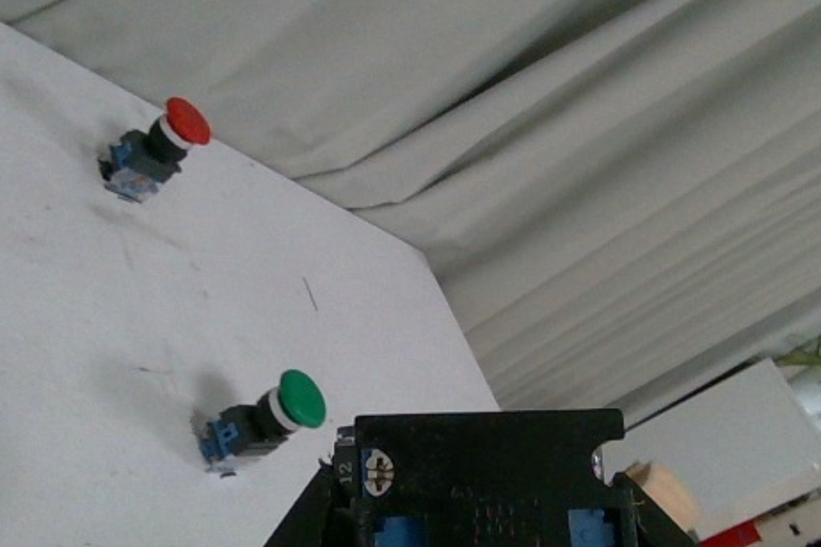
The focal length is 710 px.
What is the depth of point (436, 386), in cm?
83.3
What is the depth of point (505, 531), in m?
0.078
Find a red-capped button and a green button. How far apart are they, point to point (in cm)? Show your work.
Red-capped button: pixel (185, 118), depth ≈ 48.0 cm
Green button: pixel (301, 396), depth ≈ 42.1 cm
Gap across the image ≈ 20.3 cm
Depth gap = 48.0 - 42.1 = 5.9 cm
Straight-line distance = √(gap across the image² + depth gap²) = √(20.3² + 5.9²) = 21.1 cm
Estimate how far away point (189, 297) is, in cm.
50.5
